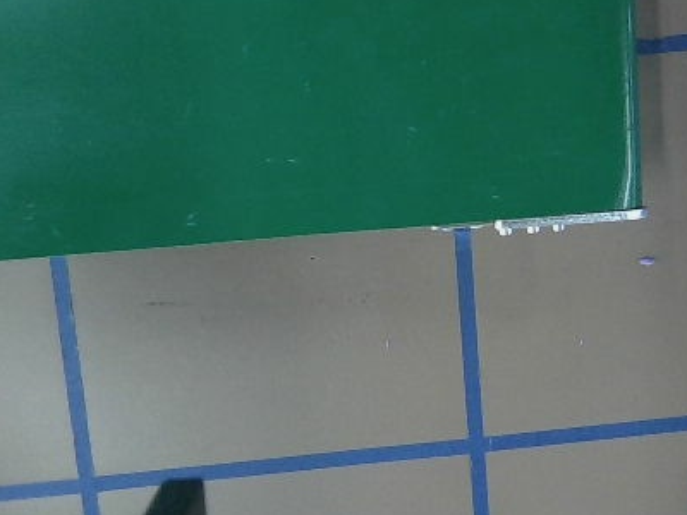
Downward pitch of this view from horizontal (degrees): 78 deg
